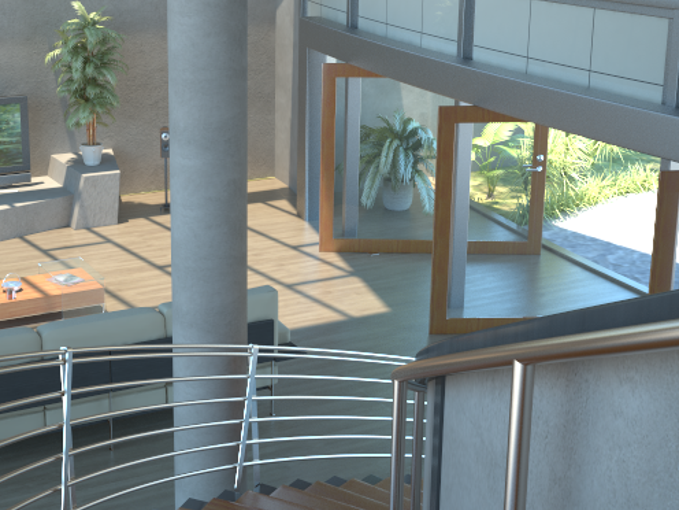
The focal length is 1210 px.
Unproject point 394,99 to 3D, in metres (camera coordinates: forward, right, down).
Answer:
(12.28, 0.56, -1.57)

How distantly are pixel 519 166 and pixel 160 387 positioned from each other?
364cm

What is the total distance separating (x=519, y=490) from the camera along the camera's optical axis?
7.29 feet

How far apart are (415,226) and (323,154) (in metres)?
1.23

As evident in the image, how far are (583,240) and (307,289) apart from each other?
8.68 feet

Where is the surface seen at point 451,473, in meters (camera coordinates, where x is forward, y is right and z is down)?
(3.04, 0.27, 0.53)

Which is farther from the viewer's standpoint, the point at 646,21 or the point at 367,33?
the point at 367,33

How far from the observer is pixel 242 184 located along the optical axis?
19.2ft

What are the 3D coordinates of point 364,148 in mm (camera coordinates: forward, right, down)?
(12419, 255, -1086)

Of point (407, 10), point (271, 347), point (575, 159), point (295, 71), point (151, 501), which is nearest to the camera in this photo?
point (271, 347)

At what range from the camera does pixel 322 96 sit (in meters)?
12.2

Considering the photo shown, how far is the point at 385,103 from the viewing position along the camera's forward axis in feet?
40.3

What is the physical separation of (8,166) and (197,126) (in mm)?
8415

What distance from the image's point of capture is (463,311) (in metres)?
10.5

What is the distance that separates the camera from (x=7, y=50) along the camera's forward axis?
13.5 m

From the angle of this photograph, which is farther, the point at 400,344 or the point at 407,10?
the point at 407,10

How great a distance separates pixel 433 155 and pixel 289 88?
314cm

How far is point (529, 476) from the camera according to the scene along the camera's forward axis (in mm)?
2429

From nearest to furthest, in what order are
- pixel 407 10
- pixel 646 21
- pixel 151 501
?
pixel 151 501 → pixel 646 21 → pixel 407 10

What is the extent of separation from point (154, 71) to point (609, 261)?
6450 mm

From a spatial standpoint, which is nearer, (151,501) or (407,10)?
(151,501)

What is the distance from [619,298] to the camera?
10.7 meters

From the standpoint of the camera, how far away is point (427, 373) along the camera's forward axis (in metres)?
2.73
